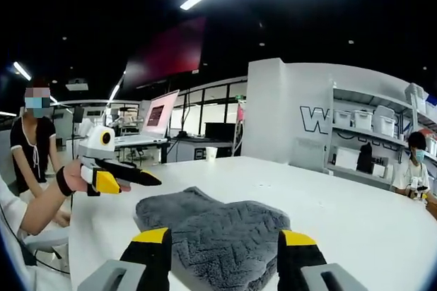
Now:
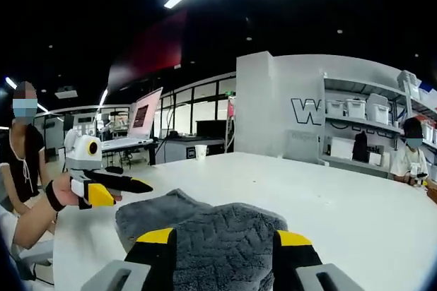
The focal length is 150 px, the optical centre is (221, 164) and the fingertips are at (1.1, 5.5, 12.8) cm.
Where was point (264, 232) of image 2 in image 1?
[271, 225]
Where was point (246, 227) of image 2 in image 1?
[256, 220]
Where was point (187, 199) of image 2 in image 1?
[204, 196]
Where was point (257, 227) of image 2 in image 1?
[266, 221]
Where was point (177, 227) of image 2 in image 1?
[198, 218]
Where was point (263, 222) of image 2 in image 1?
[270, 216]
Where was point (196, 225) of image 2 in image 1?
[214, 217]
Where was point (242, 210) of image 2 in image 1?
[254, 206]
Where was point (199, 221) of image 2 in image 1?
[217, 213]
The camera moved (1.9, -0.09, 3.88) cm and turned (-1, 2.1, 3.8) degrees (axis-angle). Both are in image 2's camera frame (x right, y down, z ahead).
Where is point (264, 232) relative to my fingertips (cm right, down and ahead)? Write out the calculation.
Same point in image 1: (271, 225)
Lens distortion: small
Without the rotation = (271, 225) rotated by (1, -2.1, -3.8) degrees = (268, 218)
Parallax in y = 218 - 232 = -14 px
Pixels from centre = 218 - 164 = 54 px
Depth = (focal length · move down - pixels from centre · move ahead) / parallax = (150 · (-0.09) - 54 · 3.88) / (-14) = (-13.5 - 209.52) / (-14) = -223.02 / (-14) = 15.9 cm
Right of the camera ≈ 5.2 cm
Down from the camera ≈ 8.1 cm
From the fingertips = (right, down, depth) - fingertips = (5.2, 8.1, 15.9) - (1.1, 5.5, 12.8) = (4.1, 2.6, 3.1) cm
Would the fingertips close on that exact spot? no
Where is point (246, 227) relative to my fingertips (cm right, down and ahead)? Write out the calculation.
Same point in image 1: (256, 220)
Lens distortion: small
Without the rotation = (256, 220) rotated by (1, -2.1, -3.8) degrees = (254, 214)
Parallax in y = 214 - 227 = -13 px
Pixels from centre = 214 - 164 = 50 px
Depth = (focal length · move down - pixels from centre · move ahead) / parallax = (150 · (-0.09) - 50 · 3.88) / (-13) = (-13.5 - 194) / (-13) = -207.5 / (-13) = 16.0 cm
Right of the camera ≈ 2.9 cm
Down from the camera ≈ 7.3 cm
From the fingertips = (right, down, depth) - fingertips = (2.9, 7.3, 16.0) - (1.1, 5.5, 12.8) = (1.8, 1.8, 3.2) cm
Would the fingertips close on that exact spot? no
